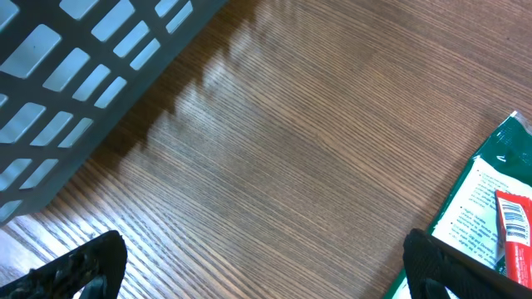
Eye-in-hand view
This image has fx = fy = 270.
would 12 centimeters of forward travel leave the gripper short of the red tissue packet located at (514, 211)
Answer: No.
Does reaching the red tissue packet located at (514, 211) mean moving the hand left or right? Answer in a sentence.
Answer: Horizontally, the red tissue packet located at (514, 211) is offset from the gripper to the right.
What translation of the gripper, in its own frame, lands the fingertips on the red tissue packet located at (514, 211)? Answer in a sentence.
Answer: In the end effector's own frame, reaching the red tissue packet located at (514, 211) takes a move of 18.2 centimeters right, 5.5 centimeters down and 8.6 centimeters forward.
